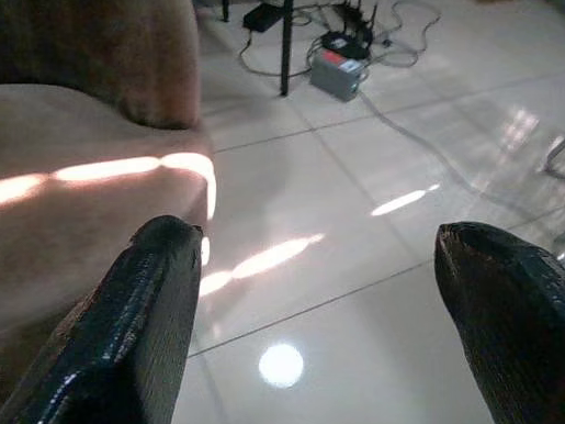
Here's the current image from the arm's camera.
[request] Tell me: the spot at (x=229, y=272) or the spot at (x=481, y=261), which is nearer the camera?
[reply] spot at (x=481, y=261)
[request] Let me know the depth of the spot at (x=561, y=292). [cm] Roughly is fine.
[reply] 7
[request] What's the camera depth reading for the spot at (x=164, y=415) in cm? Roughly is fine.
[reply] 8
[request] Let me know whether the spot at (x=277, y=423) is farther from the camera than 60 cm. Write 1 for yes and 0 for no.
[reply] 1
[request] Is the spot at (x=541, y=304) in front of the spot at (x=364, y=347), as seen from the camera? Write 1 for yes and 0 for no.
[reply] 1
[request] how far the spot at (x=481, y=261) from the spot at (x=277, y=423)
[cm] Roughly is fine.
[reply] 78
[request] I'm wondering how far the spot at (x=541, y=304) is from the spot at (x=229, y=272). [cm] Roughly is fine.
[reply] 92
